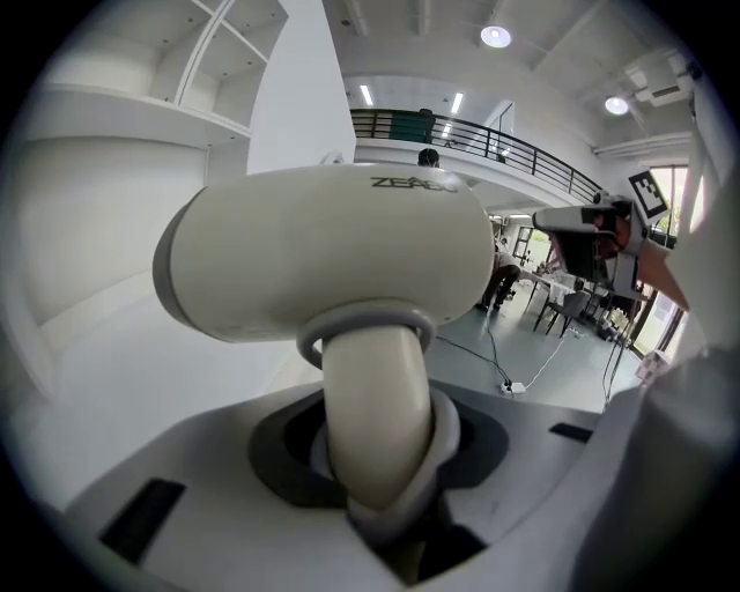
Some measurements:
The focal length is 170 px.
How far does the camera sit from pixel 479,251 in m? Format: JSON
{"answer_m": 0.072}
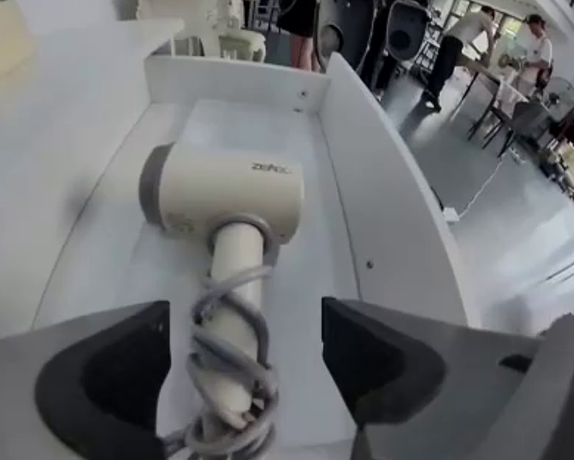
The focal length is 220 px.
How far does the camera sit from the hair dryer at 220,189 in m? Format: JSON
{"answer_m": 0.138}
